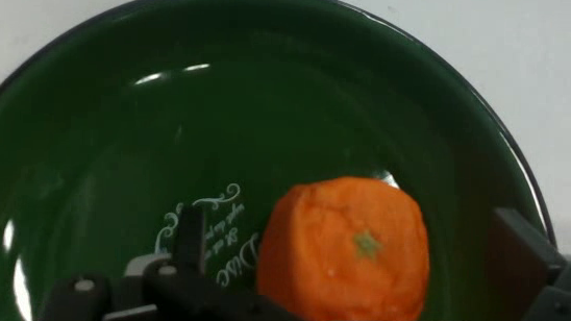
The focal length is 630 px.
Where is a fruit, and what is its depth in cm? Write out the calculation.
Location: (347, 250)
Opposite edges: (258, 251), (428, 251)
Span in pixels = 428 - 258 = 170 px
Physical span ~ 5.8 cm
Distance = focal length * physical span / span in pixels = 630 * 5.8 / 170 = 21.5 cm
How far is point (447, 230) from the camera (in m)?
0.24
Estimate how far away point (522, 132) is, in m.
0.27
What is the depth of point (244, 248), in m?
0.24
